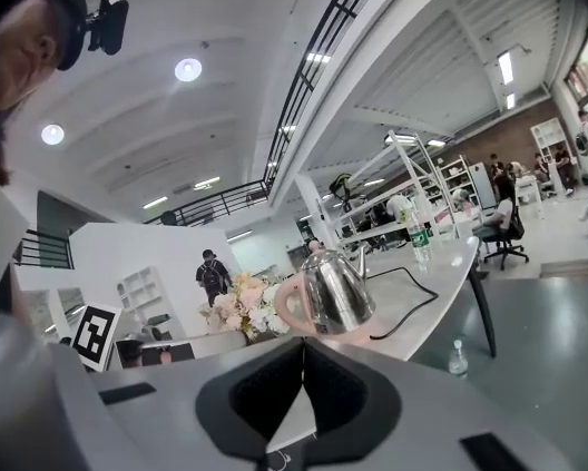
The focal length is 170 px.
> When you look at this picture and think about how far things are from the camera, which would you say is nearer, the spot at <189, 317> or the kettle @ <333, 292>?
kettle @ <333, 292>
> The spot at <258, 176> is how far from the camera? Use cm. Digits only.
783.1
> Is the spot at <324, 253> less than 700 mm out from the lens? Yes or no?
yes
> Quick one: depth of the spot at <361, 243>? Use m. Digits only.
3.010
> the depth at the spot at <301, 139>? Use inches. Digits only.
108.2
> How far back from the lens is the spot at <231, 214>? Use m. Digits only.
5.319
